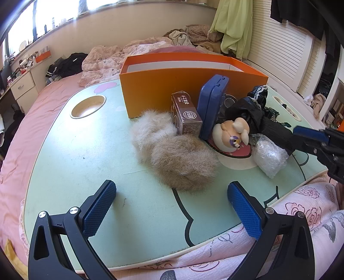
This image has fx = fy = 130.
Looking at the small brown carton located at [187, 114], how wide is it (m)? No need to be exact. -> roughly 0.03 m
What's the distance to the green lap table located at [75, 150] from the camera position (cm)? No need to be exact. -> roughly 14 cm
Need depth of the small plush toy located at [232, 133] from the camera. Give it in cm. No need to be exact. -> roughly 12 cm
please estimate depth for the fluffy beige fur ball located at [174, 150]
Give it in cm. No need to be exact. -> roughly 10 cm
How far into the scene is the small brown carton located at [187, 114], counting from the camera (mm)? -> roughly 120 mm
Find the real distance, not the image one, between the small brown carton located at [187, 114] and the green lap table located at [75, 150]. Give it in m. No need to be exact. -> roughly 0.15 m
